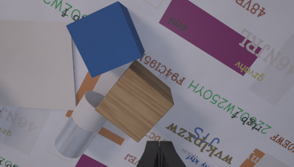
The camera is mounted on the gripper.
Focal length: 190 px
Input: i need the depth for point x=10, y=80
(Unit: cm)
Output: 15.8 centimeters
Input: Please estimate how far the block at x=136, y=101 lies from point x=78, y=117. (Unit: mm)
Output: 50 millimeters
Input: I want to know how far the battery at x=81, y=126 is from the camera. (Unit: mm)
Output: 140 millimeters
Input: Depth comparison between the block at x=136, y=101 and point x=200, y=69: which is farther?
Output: point x=200, y=69
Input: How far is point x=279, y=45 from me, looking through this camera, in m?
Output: 0.143 meters
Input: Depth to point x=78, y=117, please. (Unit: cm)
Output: 14.0 centimeters
